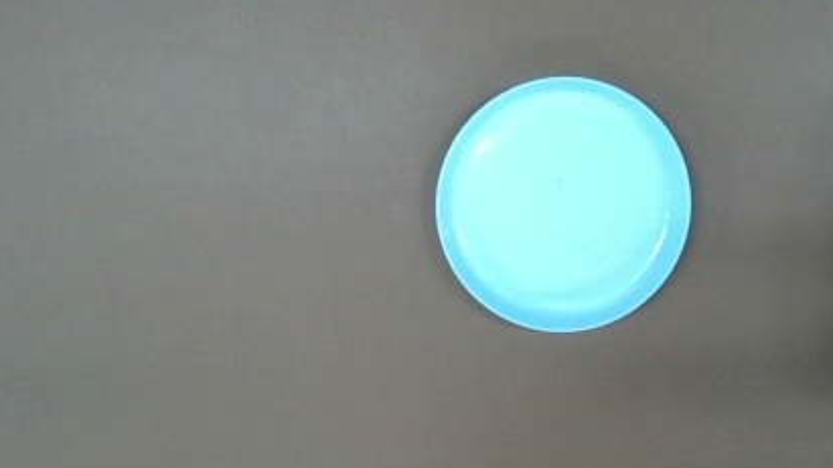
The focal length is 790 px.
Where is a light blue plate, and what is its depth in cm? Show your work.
Position in the image: (562, 201)
Opposite edges: (436, 204), (690, 204)
Size in the image = 690 - 436 = 254 px
True size ≈ 18.5 cm
Distance = focal length × true size / size in the image = 790 × 18.5 / 254 = 57.5 cm
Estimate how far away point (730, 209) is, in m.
0.585
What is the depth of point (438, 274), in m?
0.608
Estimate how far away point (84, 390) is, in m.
0.644
